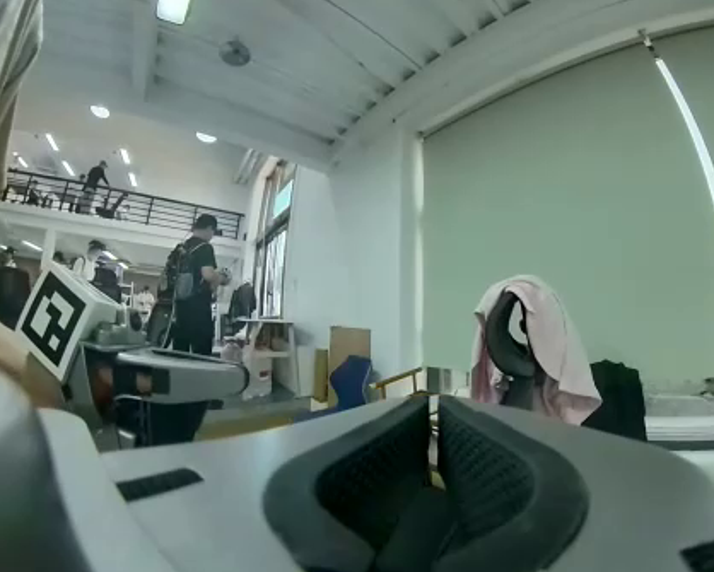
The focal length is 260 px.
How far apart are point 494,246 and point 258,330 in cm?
248.1

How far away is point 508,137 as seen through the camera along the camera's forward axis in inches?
50.53

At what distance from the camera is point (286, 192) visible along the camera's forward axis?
528.6cm

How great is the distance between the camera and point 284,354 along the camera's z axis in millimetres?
2672

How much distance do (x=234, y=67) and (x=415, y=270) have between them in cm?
227.9

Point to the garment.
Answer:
(545, 328)

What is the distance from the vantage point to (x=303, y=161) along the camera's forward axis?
2.785 meters

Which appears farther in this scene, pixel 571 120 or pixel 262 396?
pixel 262 396

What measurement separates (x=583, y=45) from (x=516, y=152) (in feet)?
2.687

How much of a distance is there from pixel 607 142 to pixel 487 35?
1.100m

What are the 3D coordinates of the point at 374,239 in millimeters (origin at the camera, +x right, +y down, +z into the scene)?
(133, -360, 2015)

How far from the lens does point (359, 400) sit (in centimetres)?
163.9

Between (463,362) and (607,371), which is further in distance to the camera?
(463,362)

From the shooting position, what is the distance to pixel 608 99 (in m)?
0.731

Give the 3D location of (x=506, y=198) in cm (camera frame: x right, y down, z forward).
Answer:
(86.7, -52.4, 129.7)

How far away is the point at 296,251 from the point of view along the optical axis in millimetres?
3553

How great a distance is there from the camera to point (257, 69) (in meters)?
1.792

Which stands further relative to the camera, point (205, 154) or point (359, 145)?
point (205, 154)
